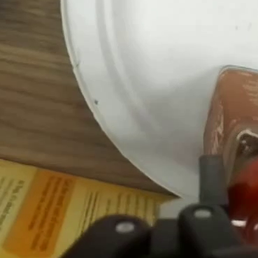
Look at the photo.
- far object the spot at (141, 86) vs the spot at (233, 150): the spot at (141, 86)
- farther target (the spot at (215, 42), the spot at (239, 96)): the spot at (215, 42)
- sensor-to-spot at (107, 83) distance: 23.8 cm
